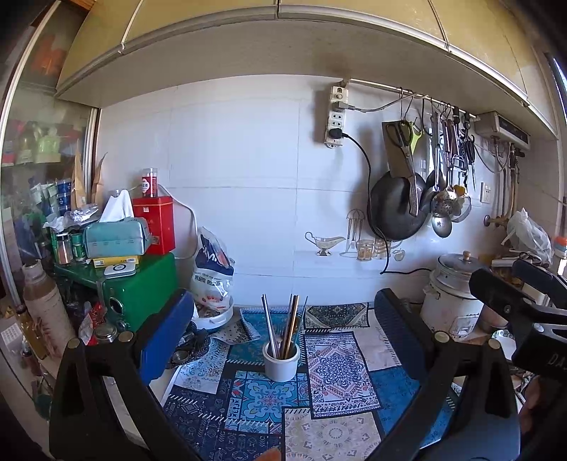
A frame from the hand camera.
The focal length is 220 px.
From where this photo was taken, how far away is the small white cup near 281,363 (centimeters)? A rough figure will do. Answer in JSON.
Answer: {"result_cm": 43}
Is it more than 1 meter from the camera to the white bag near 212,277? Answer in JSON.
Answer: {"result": false}
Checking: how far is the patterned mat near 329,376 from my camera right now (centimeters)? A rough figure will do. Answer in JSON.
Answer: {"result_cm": 48}
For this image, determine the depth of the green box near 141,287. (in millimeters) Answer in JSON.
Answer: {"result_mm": 480}
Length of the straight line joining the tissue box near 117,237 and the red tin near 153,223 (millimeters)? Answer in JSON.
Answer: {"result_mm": 142}
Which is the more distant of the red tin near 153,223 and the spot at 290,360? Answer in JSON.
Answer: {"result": "red tin near 153,223"}
